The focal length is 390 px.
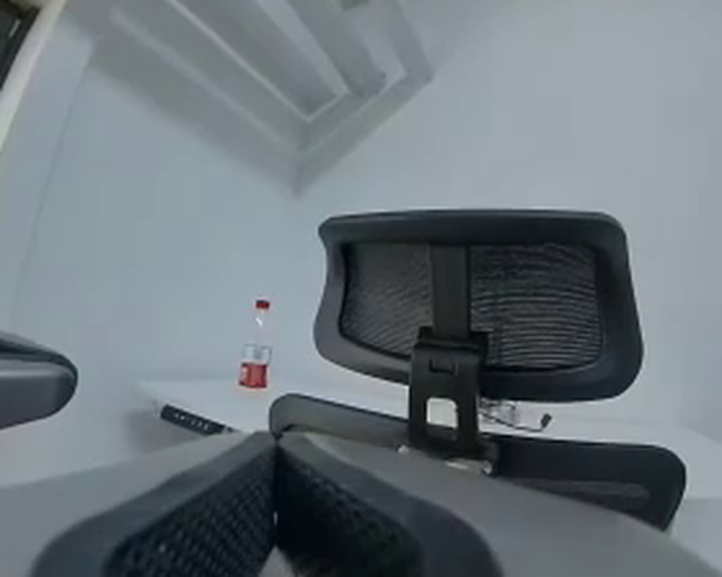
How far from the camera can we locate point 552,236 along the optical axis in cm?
29.2

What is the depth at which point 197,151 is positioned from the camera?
986 millimetres

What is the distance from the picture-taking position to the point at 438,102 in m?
1.27

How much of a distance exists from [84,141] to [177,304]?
18.47 inches

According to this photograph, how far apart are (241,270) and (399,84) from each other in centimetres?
89.3

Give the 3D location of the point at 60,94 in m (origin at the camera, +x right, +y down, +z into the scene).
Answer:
(-0.589, -0.387, 0.578)

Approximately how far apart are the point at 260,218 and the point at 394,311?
97.0 cm

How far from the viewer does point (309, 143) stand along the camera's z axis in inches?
58.07

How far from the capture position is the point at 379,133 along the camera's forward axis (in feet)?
4.43

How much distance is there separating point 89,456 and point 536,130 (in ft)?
4.86

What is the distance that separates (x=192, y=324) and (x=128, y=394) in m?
0.26

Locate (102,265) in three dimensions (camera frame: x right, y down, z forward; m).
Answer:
(-0.563, -0.044, 0.736)

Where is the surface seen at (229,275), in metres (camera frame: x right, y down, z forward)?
(-0.395, -0.036, 1.126)

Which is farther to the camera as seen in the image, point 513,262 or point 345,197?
point 345,197

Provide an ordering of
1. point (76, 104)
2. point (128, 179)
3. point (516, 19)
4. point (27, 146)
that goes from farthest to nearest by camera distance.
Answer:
point (516, 19) > point (128, 179) > point (76, 104) > point (27, 146)

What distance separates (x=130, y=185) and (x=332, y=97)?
3.109 feet

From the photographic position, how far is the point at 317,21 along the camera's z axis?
41.48 inches

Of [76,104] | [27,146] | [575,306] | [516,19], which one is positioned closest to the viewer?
[575,306]

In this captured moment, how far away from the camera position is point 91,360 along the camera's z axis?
2.360 feet

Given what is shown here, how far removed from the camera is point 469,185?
118.8 cm

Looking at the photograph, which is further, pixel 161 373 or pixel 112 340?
pixel 161 373

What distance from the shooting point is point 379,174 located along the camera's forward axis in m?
1.32

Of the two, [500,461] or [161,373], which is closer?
[500,461]
